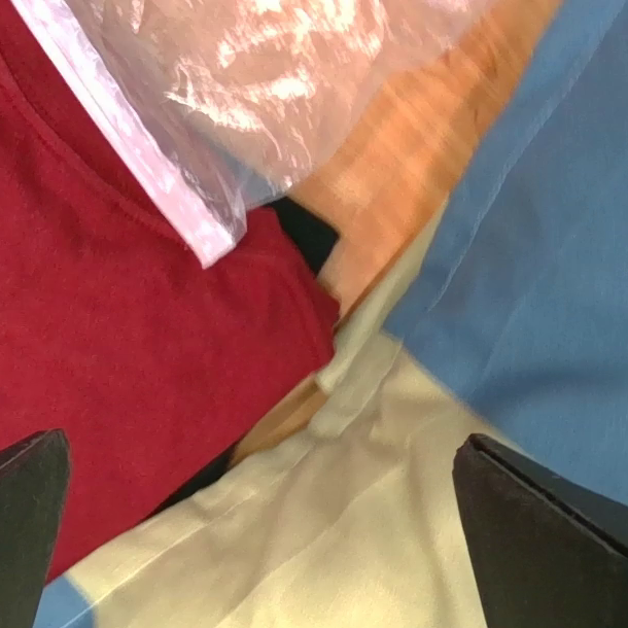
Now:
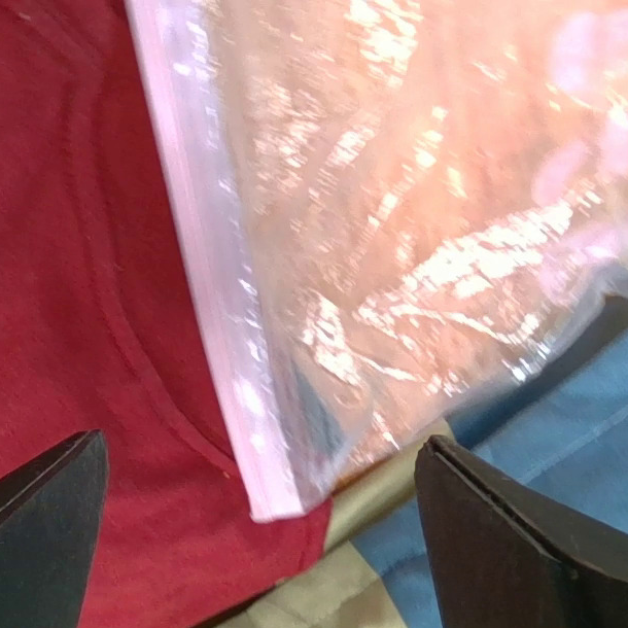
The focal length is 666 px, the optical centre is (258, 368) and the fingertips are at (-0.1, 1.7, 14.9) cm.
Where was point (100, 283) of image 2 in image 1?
[11, 94]
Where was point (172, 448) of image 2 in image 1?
[118, 220]
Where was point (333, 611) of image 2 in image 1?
[373, 394]
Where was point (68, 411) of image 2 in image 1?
[22, 194]
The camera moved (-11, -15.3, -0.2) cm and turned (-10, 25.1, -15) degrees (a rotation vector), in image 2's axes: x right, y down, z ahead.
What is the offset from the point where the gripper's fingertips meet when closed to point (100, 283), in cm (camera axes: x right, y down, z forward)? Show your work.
Match in image 1: (11, 94)
Lens distortion: small
Without the rotation = (11, 94) rotated by (10, -25.1, 15) degrees = (-328, -307)
Parallax in y = -307 - 283 = -590 px
Pixels from centre = -307 - 368 = -675 px
Depth = (focal length × move down - pixels from centre × move ahead) / parallax = (666 × (-15.3) - (-675) × (-0.2)) / (-590) = (-10189.8 - 135) / (-590) = -10324.8 / (-590) = 17.5 cm
Right of the camera = (x - centre x) × depth / focal length = (100 - 258) × 17.5 / 666 = -4.2 cm
Down from the camera = (y - centre y) × depth / focal length = (283 - 368) × 17.5 / 666 = -2.2 cm
From the fingertips = (right, down, depth) - fingertips = (-4.2, -2.2, 17.5) - (-0.1, 1.7, 14.9) = (-4.1, -3.9, 2.6) cm
Between the fingers? no
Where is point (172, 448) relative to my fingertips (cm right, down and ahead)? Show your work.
Match in image 1: (118, 220)
Lens distortion: small
Without the rotation = (118, 220) rotated by (10, -25.1, 15) degrees = (-184, -43)
Parallax in y = -43 - 448 = -491 px
Pixels from centre = -43 - 368 = -411 px
Depth = (focal length × move down - pixels from centre × move ahead) / parallax = (666 × (-15.3) - (-411) × (-0.2)) / (-491) = (-10189.8 - 82.2) / (-491) = -10272 / (-491) = 20.9 cm
Right of the camera = (x - centre x) × depth / focal length = (172 - 258) × 20.9 / 666 = -2.7 cm
Down from the camera = (y - centre y) × depth / focal length = (448 - 368) × 20.9 / 666 = 2.5 cm
From the fingertips = (right, down, depth) - fingertips = (-2.7, 2.5, 20.9) - (-0.1, 1.7, 14.9) = (-2.6, 0.8, 6.0) cm
Between the fingers? no
